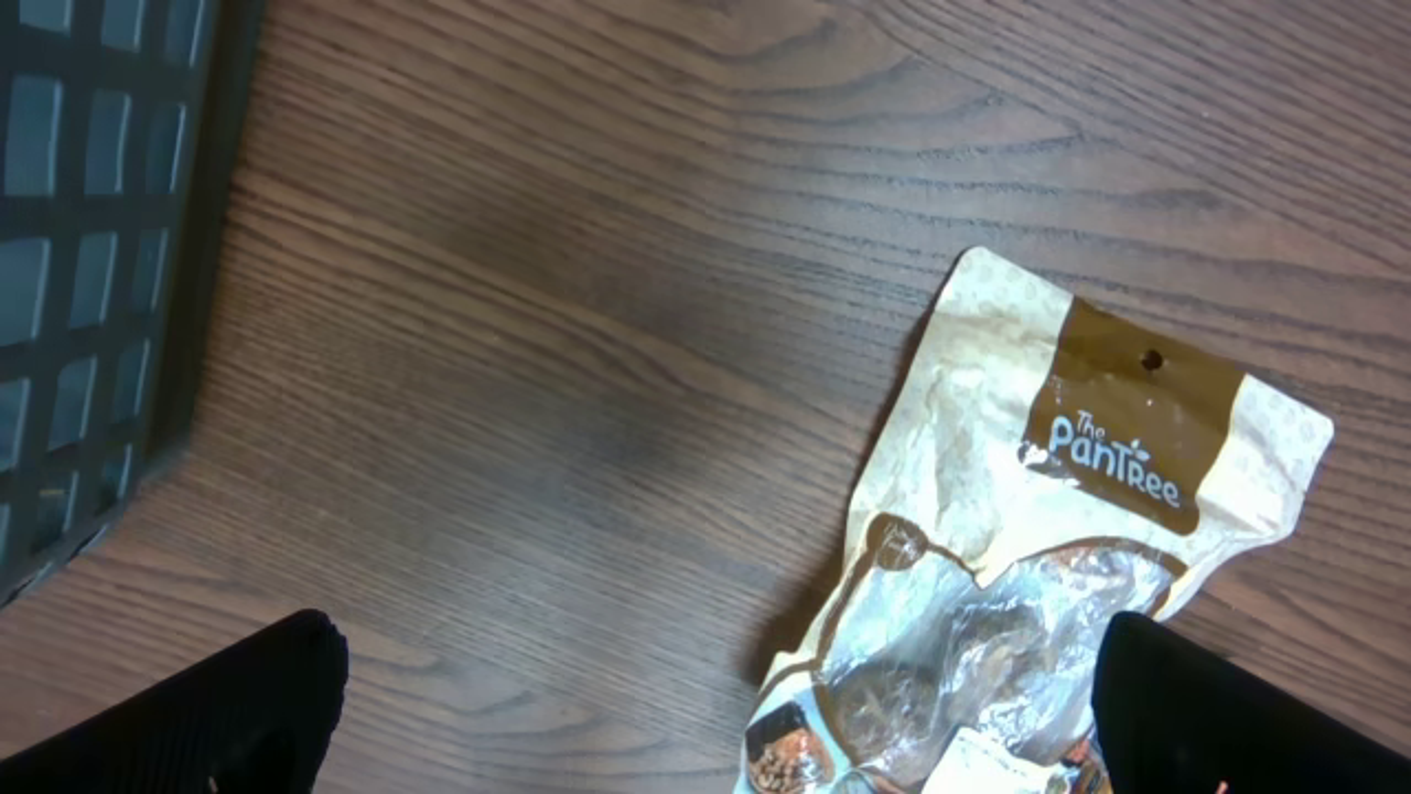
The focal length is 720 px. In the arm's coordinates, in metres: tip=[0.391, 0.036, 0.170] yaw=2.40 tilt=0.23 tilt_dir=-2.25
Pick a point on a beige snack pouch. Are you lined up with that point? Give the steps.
Beige snack pouch: at (1090, 462)
Spot straight below the gripper: (715, 386)
Error right in the picture ~ 0.128 m
Error up in the picture ~ -0.018 m
Picture right, in the arm's axes = (cos(yaw), sin(yaw)) = (cos(2.40), sin(2.40)) = (-0.737, 0.675)
Picture up, in the arm's axes = (-sin(yaw), cos(yaw)) = (-0.675, -0.737)
Move = error right * picture right + error up * picture up = 0.128 * (-0.737, 0.675) + (-0.018) * (-0.675, -0.737) = (-0.082, 0.100) m
Goal = tip + move = (0.391, 0.036) + (-0.082, 0.100) = (0.309, 0.136) m
Distance to move = sqrt((-0.082)**2 + 0.100**2) = 0.129 m
Lined up (within 0.02 m)? 0.129 >= 0.02, so no
